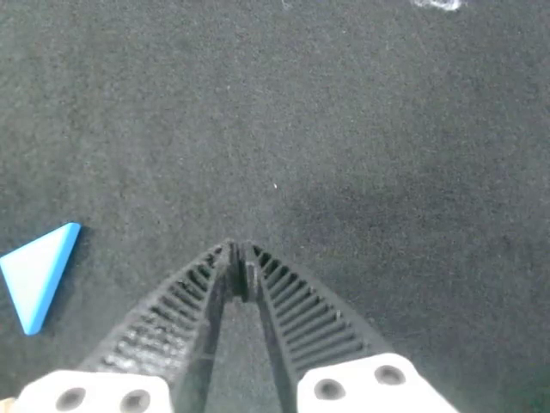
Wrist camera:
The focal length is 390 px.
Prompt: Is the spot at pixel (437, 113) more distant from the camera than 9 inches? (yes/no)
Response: No

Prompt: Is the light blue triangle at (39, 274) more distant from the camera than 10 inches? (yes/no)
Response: No

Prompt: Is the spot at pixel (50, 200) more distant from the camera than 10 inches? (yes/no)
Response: No

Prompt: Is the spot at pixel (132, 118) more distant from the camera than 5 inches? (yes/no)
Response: Yes

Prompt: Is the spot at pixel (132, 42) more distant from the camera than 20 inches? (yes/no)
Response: No

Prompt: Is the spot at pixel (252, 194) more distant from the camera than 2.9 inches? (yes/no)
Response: Yes

